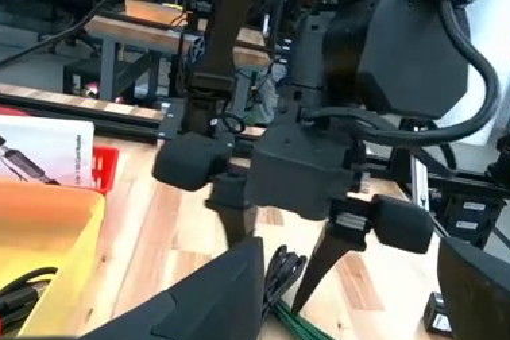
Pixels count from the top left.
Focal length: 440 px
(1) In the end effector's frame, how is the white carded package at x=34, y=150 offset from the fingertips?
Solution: left 0.283 meters, then down 0.059 meters, then forward 0.308 meters
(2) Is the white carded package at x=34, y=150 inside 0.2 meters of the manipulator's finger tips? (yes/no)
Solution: no
